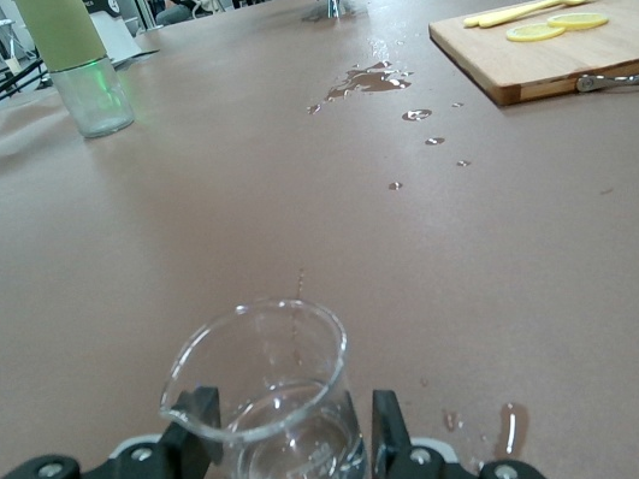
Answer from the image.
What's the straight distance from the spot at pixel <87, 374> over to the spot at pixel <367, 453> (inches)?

5.6 in

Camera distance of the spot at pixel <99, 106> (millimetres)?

574 mm

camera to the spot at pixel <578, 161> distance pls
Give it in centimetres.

28.6 cm

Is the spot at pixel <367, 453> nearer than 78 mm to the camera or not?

no

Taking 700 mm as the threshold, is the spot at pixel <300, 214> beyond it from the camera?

no

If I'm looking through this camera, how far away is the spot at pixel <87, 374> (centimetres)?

22.1 cm

